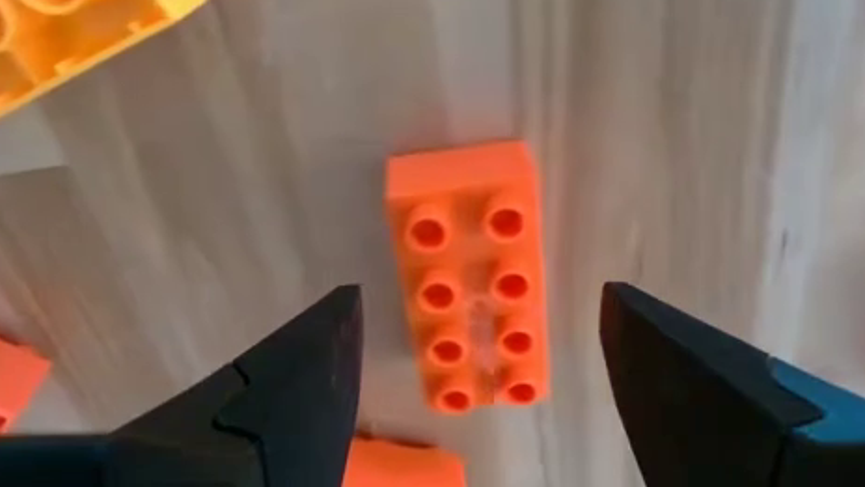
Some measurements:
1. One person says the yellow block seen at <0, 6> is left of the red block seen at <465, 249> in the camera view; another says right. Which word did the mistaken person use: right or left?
right
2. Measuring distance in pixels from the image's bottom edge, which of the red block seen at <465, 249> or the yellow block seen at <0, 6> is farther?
the yellow block
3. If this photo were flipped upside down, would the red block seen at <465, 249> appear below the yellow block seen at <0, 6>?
no
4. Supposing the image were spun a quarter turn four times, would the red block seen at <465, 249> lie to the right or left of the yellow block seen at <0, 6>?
right
